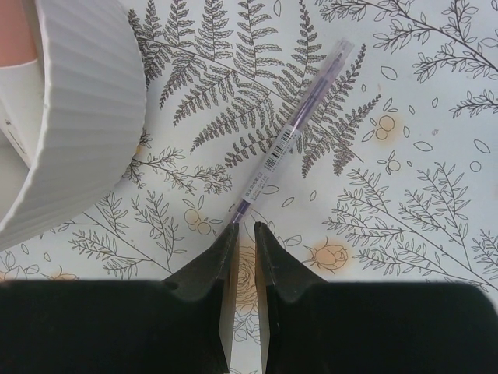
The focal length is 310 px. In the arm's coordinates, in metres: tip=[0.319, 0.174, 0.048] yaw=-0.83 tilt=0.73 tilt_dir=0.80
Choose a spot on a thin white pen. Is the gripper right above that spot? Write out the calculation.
Thin white pen: pixel (285, 139)
Where the gripper would land: (250, 215)
Offset right in the picture ~ 0.020 m
Offset up in the picture ~ 0.044 m
Picture right, in the arm's axes = (cos(yaw), sin(yaw)) = (cos(-0.83), sin(-0.83)) = (0.675, -0.738)
Picture up, in the arm's axes = (-sin(yaw), cos(yaw)) = (0.738, 0.675)
Move = offset right * picture right + offset up * picture up = 0.020 * (0.675, -0.738) + 0.044 * (0.738, 0.675) = (0.046, 0.015) m
New position = tip + move = (0.319, 0.174) + (0.046, 0.015) = (0.365, 0.189) m
Distance to move = sqrt(0.046**2 + 0.015**2) = 0.048 m
Lined up (within 0.02 m)? 0.048 >= 0.02, so no
